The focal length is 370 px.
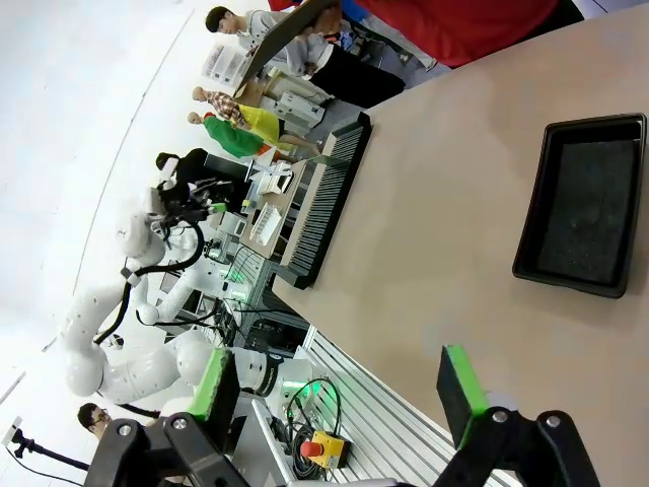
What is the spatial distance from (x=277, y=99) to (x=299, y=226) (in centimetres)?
423.4

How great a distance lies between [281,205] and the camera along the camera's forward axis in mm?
2096

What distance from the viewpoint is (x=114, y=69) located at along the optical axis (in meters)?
3.970

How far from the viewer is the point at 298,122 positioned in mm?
4913

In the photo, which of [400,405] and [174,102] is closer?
[400,405]

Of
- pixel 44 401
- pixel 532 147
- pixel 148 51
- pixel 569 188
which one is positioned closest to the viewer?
pixel 569 188

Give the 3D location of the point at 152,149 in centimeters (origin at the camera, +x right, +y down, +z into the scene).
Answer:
(-235.9, -137.9, 445.0)

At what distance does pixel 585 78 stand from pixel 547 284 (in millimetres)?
281

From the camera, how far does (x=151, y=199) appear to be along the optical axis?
821 millimetres

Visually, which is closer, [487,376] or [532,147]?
[487,376]

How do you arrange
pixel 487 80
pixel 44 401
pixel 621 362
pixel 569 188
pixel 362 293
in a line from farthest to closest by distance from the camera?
pixel 44 401, pixel 362 293, pixel 487 80, pixel 569 188, pixel 621 362

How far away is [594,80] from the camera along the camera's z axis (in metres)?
0.332

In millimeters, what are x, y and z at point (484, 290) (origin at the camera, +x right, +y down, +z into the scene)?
(196, 49, 423)

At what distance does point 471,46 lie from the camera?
24.44 inches

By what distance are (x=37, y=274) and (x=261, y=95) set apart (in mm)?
4139

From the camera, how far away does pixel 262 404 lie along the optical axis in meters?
1.169

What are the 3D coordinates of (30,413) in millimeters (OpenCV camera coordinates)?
(-2878, 1582, 2447)

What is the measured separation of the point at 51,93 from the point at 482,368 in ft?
18.263

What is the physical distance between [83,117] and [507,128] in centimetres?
520.0

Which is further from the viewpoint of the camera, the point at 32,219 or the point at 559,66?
the point at 32,219

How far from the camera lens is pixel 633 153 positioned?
266mm

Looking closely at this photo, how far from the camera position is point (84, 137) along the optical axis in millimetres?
3986

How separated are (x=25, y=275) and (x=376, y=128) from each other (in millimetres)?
5302
